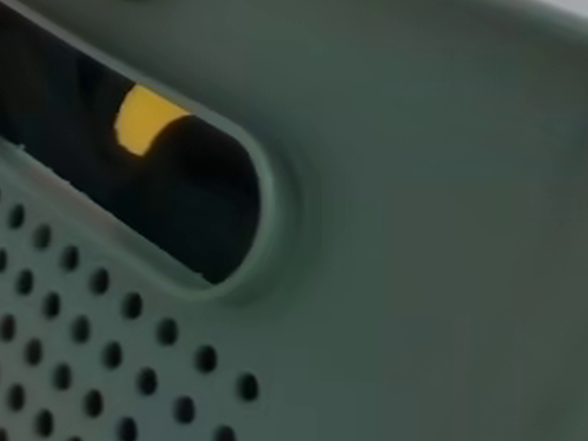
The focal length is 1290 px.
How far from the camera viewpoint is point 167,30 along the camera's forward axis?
22.8cm

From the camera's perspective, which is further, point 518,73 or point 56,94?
point 56,94

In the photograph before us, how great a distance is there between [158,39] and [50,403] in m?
0.07

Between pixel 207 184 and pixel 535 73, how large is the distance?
7.7 cm

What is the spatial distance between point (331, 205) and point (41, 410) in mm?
81

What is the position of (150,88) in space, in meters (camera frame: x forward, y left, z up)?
(0.226, 0.025, 0.023)

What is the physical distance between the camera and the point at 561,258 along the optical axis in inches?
7.07

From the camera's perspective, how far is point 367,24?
0.649 feet

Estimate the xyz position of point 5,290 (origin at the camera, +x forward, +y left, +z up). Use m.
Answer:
(0.257, 0.058, -0.014)

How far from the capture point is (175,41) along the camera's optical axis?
22.6 cm

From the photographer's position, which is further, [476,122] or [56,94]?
[56,94]

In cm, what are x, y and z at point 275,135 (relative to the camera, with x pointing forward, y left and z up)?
(21.1, 0.3, 1.4)

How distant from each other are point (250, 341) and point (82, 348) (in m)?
0.04

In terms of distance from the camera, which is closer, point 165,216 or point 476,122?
point 476,122

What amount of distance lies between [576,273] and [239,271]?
2.18 inches

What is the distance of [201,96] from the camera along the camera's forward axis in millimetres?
222

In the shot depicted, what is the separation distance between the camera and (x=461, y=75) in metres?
0.19

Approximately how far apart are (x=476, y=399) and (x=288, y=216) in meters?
0.04

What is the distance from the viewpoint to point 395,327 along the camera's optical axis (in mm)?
194

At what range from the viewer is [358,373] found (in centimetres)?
19.8

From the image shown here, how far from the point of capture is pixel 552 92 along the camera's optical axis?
17.7 cm
